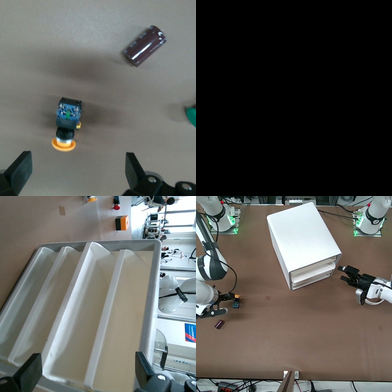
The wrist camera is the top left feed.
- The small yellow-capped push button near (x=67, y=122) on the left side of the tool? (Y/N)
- Y.
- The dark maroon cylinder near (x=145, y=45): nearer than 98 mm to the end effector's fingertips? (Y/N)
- N.
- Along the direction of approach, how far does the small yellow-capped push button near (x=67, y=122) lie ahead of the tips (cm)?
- 7.9 cm.
